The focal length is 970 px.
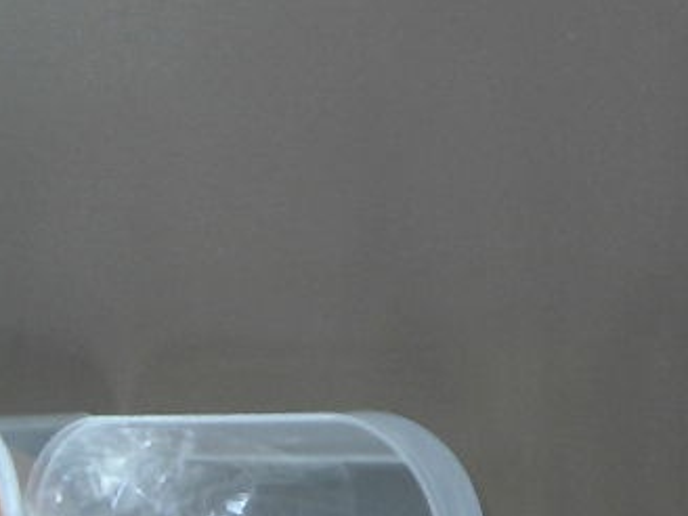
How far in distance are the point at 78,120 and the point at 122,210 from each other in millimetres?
32

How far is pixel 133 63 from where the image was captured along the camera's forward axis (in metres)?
0.260

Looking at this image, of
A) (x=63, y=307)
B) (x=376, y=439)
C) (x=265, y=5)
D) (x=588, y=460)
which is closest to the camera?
(x=588, y=460)

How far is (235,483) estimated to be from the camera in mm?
228

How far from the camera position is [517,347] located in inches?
7.40

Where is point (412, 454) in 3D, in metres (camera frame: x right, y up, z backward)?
(0.014, -0.039, -0.196)

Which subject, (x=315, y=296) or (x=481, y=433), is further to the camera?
(x=315, y=296)

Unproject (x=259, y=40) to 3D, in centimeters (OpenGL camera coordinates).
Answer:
(-2.0, 5.2, -23.3)

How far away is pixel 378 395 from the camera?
0.208 meters

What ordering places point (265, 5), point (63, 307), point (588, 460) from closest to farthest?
1. point (588, 460)
2. point (265, 5)
3. point (63, 307)

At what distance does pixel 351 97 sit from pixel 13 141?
0.406ft

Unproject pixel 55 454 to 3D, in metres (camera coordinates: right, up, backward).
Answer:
(-0.063, -0.043, -0.224)

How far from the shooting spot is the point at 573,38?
182mm

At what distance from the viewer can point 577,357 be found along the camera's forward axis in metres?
0.180

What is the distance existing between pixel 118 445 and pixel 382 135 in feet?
0.312

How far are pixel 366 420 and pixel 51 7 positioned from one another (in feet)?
0.522

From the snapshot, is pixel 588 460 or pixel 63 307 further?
pixel 63 307

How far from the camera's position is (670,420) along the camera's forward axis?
0.169 meters

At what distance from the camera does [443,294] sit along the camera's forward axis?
0.199m

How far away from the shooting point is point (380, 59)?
0.211 metres

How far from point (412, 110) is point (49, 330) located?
129 millimetres

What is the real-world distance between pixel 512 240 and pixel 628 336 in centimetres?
3.0

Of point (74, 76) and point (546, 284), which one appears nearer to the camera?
point (546, 284)
